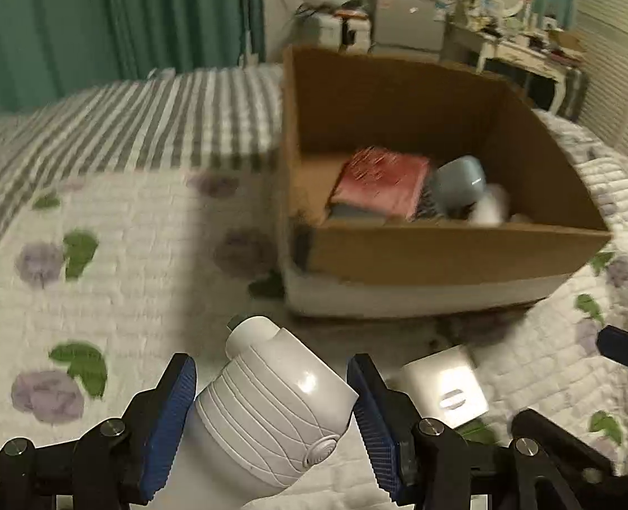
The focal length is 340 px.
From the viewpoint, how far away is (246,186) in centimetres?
26.9

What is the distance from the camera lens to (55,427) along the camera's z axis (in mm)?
124

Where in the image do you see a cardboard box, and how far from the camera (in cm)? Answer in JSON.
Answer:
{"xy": [445, 249], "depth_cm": 14.7}

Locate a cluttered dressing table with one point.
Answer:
(523, 42)

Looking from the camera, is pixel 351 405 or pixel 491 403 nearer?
pixel 351 405

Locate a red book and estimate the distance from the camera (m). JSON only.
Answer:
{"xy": [387, 179], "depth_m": 0.268}

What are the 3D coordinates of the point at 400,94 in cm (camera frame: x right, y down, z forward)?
(7.8, -13.8, 26.9)

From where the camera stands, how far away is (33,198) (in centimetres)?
22.0

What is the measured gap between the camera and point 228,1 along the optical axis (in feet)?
4.972

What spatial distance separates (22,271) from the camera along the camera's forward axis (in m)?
0.178

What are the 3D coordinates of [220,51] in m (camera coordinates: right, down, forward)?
(-0.507, -1.216, 1.722)

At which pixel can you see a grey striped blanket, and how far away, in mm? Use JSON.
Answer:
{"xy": [59, 143], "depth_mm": 276}

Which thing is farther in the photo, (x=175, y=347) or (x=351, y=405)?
(x=175, y=347)

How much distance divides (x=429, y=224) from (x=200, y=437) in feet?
0.376

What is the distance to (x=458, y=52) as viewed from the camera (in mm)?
1638

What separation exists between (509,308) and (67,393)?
0.308m

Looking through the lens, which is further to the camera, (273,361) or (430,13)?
(430,13)

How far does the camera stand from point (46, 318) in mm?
167

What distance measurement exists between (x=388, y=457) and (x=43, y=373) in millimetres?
188

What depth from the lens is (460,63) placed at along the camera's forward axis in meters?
1.662

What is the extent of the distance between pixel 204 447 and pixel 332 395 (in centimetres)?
4.0
